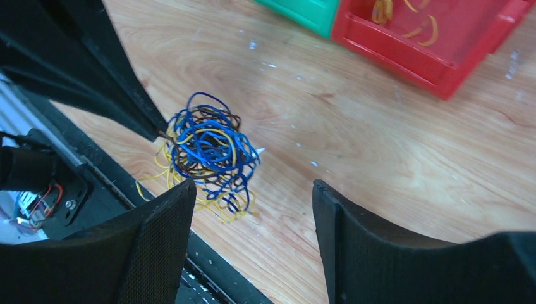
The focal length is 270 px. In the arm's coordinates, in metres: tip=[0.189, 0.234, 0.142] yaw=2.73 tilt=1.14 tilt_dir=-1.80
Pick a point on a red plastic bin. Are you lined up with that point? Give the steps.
Red plastic bin: pixel (477, 22)
Where the gripper would land if it went straight down: (310, 200)
Offset right in the image ~ 0.159 m
Offset up in the image ~ 0.150 m
Image right, in the arm's axes = (cos(yaw), sin(yaw)) = (cos(2.73), sin(2.73)) = (-0.916, 0.400)
Image up, in the arm's axes = (-sin(yaw), cos(yaw)) = (-0.400, -0.916)
Move = offset right * image right + offset up * image up = 0.159 * (-0.916, 0.400) + 0.150 * (-0.400, -0.916) = (-0.206, -0.074) m
New position = tip + move = (0.189, 0.234) + (-0.206, -0.074) = (-0.017, 0.160) m
Distance to move = sqrt((-0.206)**2 + (-0.074)**2) = 0.219 m
Lined up (within 0.02 m)? 0.219 >= 0.02, so no
